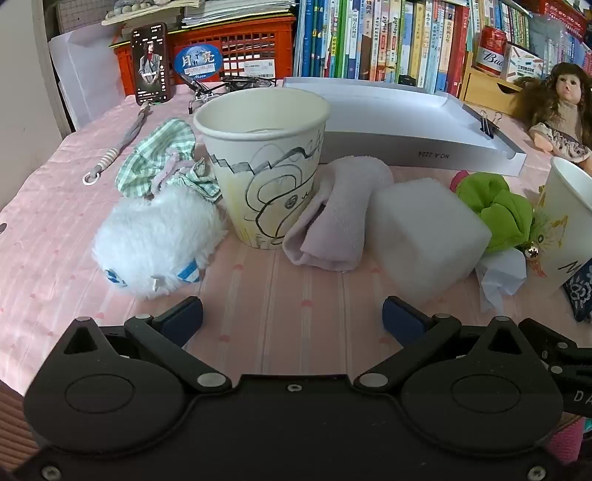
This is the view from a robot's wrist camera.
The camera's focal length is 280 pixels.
**Question:** From this vantage point, how far off is pixel x=119, y=322 (mm)? Roughly is fine. Just the number.
**Answer:** 143

**Question:** I'm trying to figure out if pixel x=392, y=128 or pixel x=151, y=286 is closer to the camera. Which?
**Answer:** pixel x=151, y=286

**Question:** What is the Euclidean distance between pixel x=119, y=322 and pixel x=472, y=59 (mm)? Roughly is fine. Just the number.
**Answer:** 738

**Question:** What's the 3D distance pixel x=151, y=286 to pixel x=214, y=300 (mm)? Roughly is fine. Just the number.
**Answer:** 39

